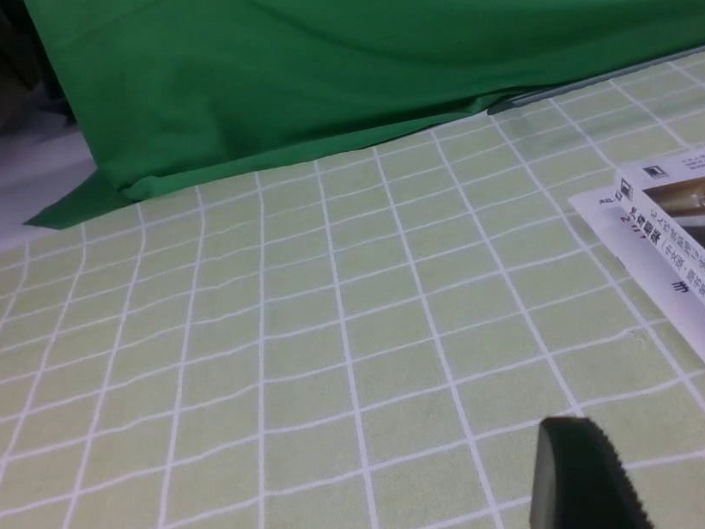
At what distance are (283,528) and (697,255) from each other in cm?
20.6

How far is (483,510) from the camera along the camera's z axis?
0.29 m

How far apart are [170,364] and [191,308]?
0.189 feet

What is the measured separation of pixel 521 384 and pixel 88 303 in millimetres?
309

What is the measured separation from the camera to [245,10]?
1.914ft

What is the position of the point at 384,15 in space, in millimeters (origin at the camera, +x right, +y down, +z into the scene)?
(24, -186, 583)

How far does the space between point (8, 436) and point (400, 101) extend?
0.38 m

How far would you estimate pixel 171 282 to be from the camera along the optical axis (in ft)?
1.71

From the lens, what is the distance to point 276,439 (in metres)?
0.36

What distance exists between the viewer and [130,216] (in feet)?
2.08

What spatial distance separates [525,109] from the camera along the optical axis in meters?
0.60

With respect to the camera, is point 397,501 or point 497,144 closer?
point 397,501

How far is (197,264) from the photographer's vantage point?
0.53 meters

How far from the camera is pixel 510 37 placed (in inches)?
23.57

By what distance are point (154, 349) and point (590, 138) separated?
1.051 ft

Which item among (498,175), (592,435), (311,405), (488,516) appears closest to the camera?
(592,435)

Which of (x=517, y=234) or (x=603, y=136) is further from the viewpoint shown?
(x=603, y=136)

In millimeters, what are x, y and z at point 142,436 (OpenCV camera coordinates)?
(-103, 85, 385)

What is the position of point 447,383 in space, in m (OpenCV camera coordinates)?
(0.044, 0.055, 0.359)

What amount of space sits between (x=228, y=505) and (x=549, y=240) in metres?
0.23

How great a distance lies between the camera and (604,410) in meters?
0.31

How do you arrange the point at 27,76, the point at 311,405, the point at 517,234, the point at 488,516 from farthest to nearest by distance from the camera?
1. the point at 27,76
2. the point at 517,234
3. the point at 311,405
4. the point at 488,516

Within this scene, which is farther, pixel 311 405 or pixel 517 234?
pixel 517 234
